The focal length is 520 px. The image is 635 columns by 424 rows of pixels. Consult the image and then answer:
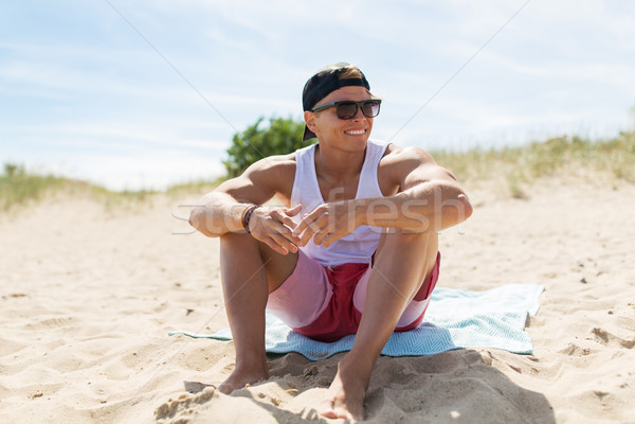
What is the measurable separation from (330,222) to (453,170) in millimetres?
8312

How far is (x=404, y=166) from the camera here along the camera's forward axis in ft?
8.50

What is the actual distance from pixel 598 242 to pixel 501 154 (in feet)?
17.3

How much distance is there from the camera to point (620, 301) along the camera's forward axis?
3.31 m

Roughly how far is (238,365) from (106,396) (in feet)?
1.98

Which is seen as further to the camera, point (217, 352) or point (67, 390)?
point (217, 352)

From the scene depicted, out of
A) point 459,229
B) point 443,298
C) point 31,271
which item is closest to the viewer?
point 443,298

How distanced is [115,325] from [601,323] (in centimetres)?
302

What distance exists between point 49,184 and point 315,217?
1323 cm

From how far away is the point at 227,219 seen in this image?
2.35 m

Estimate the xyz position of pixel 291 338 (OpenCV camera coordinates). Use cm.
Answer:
(-15, 72, 295)

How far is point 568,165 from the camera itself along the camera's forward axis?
31.0ft

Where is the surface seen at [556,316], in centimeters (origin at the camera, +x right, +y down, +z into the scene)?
(150, 66, 325)

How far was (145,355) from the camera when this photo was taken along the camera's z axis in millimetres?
2883

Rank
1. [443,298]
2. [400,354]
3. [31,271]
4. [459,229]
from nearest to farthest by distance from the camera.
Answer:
[400,354] < [443,298] < [31,271] < [459,229]

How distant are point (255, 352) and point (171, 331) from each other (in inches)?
45.7

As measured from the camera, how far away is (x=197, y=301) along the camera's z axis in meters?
4.34

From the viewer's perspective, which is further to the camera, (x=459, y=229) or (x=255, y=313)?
(x=459, y=229)

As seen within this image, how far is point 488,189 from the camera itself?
9031 millimetres

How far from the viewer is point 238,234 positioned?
7.80ft

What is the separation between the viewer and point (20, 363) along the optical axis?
2.79 metres

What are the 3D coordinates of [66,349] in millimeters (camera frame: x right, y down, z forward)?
(-1447, 789, 2969)

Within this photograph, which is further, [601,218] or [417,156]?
[601,218]
